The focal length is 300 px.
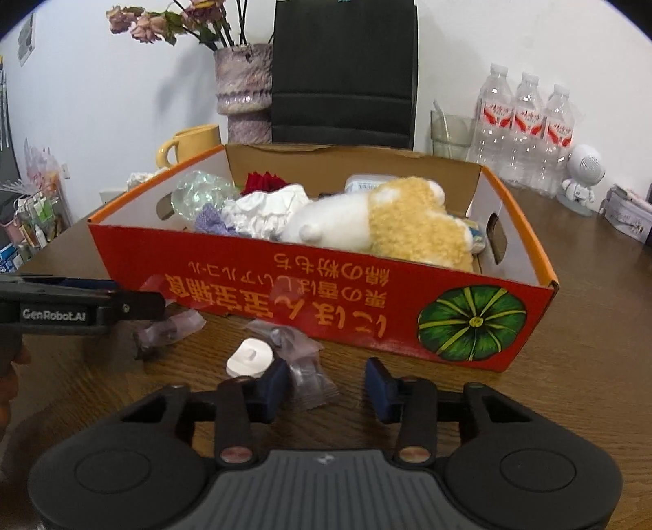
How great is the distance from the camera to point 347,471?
0.169 ft

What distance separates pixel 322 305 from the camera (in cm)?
16.8

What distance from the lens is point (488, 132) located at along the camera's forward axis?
0.43 metres

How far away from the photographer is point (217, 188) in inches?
10.68

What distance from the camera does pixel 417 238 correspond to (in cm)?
15.7

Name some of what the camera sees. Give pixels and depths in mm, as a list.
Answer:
- glossy cardboard box (326,306): 168 mm

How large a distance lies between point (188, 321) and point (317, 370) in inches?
3.95

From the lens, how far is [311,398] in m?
0.15

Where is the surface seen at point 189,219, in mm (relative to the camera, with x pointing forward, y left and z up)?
(264, 132, 71)

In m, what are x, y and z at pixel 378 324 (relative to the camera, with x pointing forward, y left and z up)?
(0.166, -0.028, -0.017)

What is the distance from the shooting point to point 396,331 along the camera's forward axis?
165mm

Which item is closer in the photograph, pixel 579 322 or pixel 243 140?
pixel 579 322

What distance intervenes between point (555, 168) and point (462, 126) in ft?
0.64

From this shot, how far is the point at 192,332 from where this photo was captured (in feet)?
0.64

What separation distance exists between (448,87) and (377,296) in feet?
1.73

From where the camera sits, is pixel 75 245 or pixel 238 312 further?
pixel 75 245

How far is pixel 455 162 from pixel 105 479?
362mm

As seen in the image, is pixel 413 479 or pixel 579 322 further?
pixel 579 322
